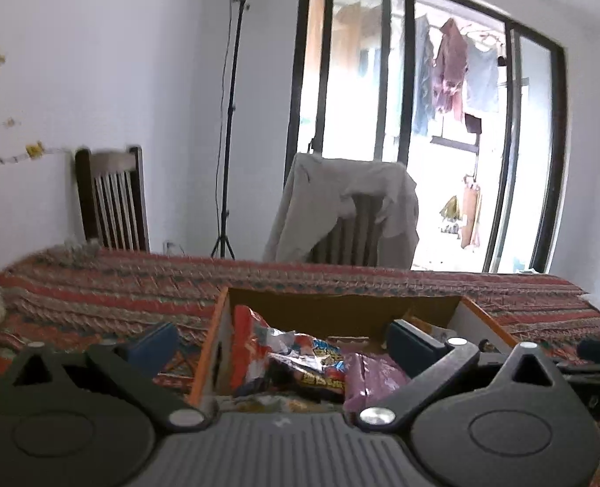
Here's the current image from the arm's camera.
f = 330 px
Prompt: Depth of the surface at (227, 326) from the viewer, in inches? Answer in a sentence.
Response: The surface at (227, 326) is at a depth of 14.5in.

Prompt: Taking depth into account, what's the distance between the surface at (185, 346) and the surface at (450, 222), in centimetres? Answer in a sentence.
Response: The straight-line distance between the surface at (185, 346) and the surface at (450, 222) is 400.2cm.

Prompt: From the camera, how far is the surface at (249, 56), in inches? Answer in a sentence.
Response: Relative to the camera, the surface at (249, 56) sits at a depth of 67.5in.

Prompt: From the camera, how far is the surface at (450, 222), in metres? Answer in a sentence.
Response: Measured from the camera, the surface at (450, 222) is 3.800m away.

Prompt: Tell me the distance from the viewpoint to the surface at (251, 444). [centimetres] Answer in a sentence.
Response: From the viewpoint of this photo, the surface at (251, 444) is 5.1cm away.

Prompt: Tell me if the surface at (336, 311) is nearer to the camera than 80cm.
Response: yes

